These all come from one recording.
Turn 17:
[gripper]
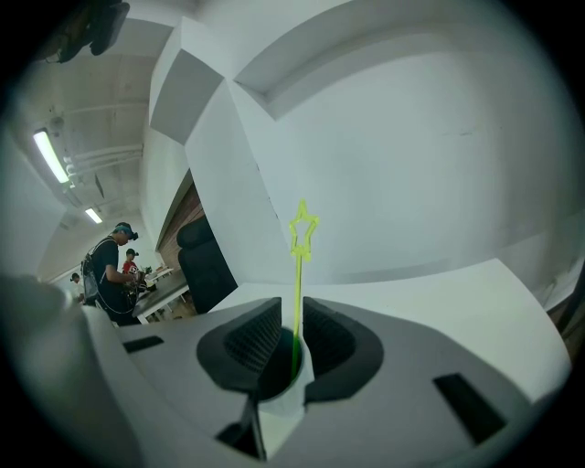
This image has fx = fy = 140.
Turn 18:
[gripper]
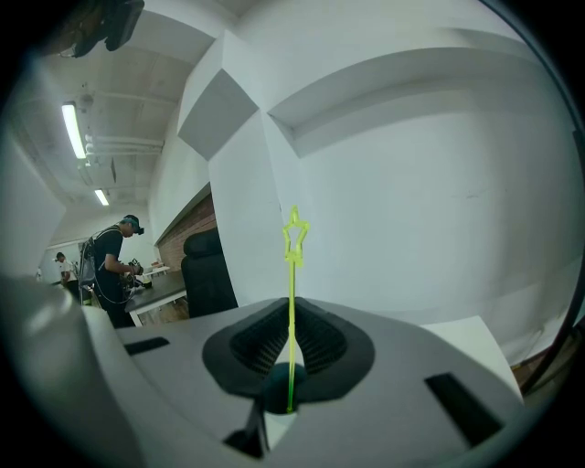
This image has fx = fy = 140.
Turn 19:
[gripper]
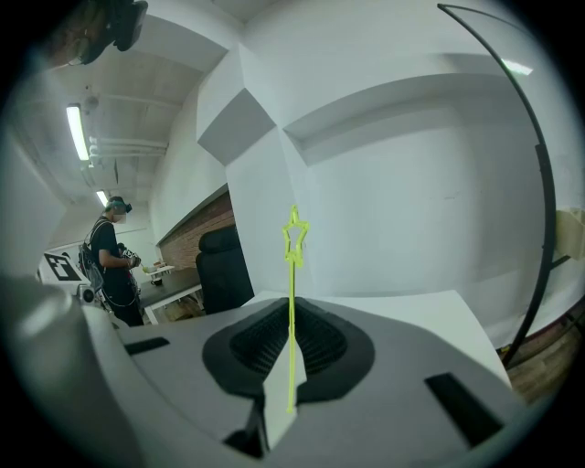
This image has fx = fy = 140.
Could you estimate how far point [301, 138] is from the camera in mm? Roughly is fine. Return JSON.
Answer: {"estimate_mm": 616}
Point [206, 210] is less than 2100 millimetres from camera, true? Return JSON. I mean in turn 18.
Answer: {"estimate": true}
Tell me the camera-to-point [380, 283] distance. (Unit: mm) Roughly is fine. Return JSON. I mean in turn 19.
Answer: {"estimate_mm": 551}
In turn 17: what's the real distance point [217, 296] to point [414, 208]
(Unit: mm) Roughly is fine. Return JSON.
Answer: {"estimate_mm": 1025}
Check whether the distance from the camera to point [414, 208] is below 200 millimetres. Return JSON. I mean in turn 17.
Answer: {"estimate": false}
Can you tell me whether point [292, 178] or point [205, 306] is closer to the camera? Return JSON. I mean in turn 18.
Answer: {"estimate": "point [292, 178]"}
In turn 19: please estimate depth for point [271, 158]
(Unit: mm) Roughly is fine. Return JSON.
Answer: {"estimate_mm": 536}
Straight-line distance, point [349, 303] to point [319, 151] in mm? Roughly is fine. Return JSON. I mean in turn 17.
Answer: {"estimate_mm": 448}
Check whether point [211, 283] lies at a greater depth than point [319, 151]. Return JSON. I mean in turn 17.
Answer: {"estimate": true}
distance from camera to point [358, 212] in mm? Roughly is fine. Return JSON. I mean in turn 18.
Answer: {"estimate_mm": 445}
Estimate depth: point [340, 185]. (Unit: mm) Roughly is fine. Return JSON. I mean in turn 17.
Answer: {"estimate_mm": 424}
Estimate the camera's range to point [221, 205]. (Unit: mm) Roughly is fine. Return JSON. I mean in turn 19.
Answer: {"estimate_mm": 1100}
